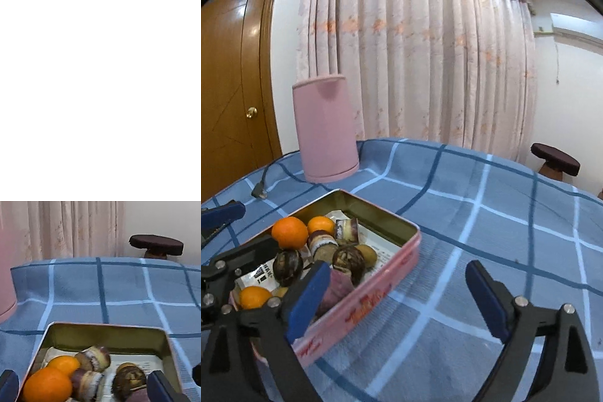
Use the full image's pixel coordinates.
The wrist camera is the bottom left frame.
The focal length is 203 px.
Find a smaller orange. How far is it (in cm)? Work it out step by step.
Pixel: (64, 364)
Edge pixels: (54, 357), (76, 369)
Span in pixels = √((76 - 54)² + (369 - 357)²) = 25 px
Real span ≈ 2.8 cm
Depth = focal length · real span / span in pixels = 203 · 2.8 / 25 = 22.7 cm
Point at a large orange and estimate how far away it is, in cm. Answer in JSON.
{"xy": [46, 390], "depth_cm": 16.5}
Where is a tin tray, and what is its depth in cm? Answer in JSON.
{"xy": [106, 330], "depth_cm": 25.5}
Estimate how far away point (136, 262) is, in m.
0.440
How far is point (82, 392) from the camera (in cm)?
18.9
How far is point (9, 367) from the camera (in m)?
0.248
